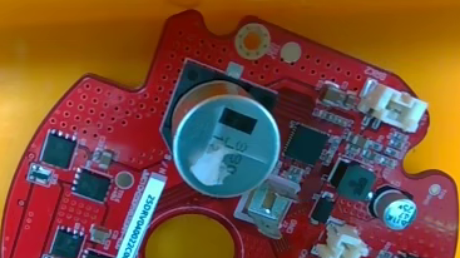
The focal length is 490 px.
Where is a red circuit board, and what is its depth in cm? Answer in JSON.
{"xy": [97, 117], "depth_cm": 10.0}
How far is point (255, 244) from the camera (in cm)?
11.2
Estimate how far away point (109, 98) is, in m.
0.099
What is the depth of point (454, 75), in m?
0.109
